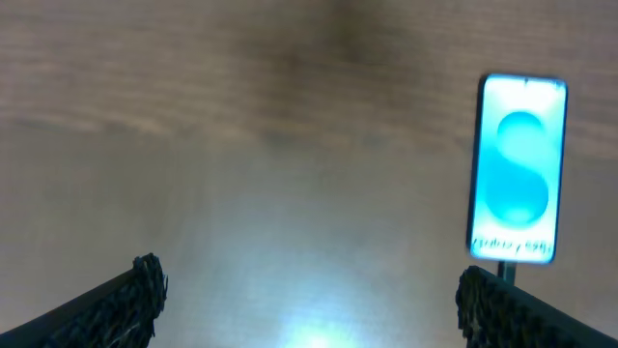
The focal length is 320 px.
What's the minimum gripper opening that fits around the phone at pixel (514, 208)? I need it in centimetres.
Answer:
7.7 centimetres.
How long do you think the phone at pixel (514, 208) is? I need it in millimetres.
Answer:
160 millimetres.
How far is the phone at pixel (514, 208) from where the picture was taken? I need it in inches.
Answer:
10.5 inches.
